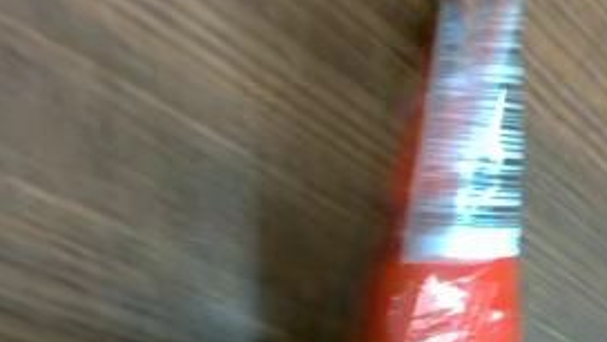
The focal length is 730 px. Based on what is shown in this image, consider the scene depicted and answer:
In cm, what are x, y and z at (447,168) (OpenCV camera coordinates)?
(1.8, 0.0, 8.7)

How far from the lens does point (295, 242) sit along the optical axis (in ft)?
0.317

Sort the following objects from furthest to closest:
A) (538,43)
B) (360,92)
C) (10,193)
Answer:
(538,43), (360,92), (10,193)

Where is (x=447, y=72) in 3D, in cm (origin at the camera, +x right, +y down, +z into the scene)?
(1.8, -1.2, 9.0)

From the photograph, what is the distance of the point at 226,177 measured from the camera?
9.2 cm

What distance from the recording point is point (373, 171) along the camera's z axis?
104mm

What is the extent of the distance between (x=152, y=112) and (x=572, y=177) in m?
0.079

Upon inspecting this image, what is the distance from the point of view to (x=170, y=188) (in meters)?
0.088

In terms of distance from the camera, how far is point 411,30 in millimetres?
108

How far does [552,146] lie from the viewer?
0.410ft

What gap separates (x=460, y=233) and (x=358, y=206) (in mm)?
21

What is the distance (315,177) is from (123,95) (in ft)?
0.090

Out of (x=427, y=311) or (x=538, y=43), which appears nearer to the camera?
(x=427, y=311)

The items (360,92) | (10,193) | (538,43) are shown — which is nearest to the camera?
(10,193)

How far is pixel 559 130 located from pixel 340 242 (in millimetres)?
51

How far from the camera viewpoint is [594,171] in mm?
132

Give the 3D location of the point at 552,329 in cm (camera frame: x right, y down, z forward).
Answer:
(4.5, 2.8, 12.5)

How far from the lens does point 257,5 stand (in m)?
0.094

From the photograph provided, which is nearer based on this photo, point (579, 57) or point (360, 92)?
point (360, 92)

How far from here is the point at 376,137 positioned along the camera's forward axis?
0.342 ft

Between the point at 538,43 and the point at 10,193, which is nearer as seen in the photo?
the point at 10,193

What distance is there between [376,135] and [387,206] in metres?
0.011

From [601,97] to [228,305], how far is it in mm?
84
